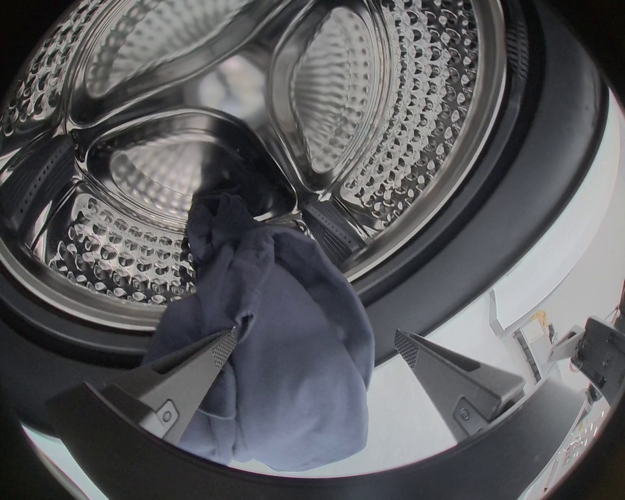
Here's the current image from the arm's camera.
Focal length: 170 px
Q: Are the camera and the spot at <406, 278> separated by more than 20 centimetres?
Options: No | Yes
A: No
Q: So which is further, the spot at <362, 292> or the spot at <215, 155>?
Options: the spot at <215, 155> | the spot at <362, 292>
A: the spot at <215, 155>
Q: Looking at this photo, is the spot at <313, 99> or the spot at <416, 258> farther from where the picture was taken?
Options: the spot at <416, 258> | the spot at <313, 99>
A: the spot at <313, 99>
Q: Camera distance of the spot at <192, 140>?
Options: 36.2 centimetres | 75.9 centimetres | 17.3 centimetres | 159.0 centimetres
A: 17.3 centimetres
Q: Estimate how far from the lens the spot at <430, 130> is.
Options: 9.0 centimetres | 4.3 centimetres | 2.1 centimetres | 18.7 centimetres
A: 18.7 centimetres
Q: Estimate the real-world distance between the spot at <406, 278> and the spot at <313, 99>.
Options: 26.2 centimetres | 17.9 centimetres
A: 26.2 centimetres
Q: how far between the spot at <192, 140> and the spot at <215, 155>
Options: 4.0 centimetres | 2.4 centimetres | 6.5 centimetres | 10.6 centimetres
A: 4.0 centimetres
Q: Distance, the spot at <430, 130> to the spot at <416, 258>?
Options: 21.6 centimetres | 40.7 centimetres
A: 21.6 centimetres
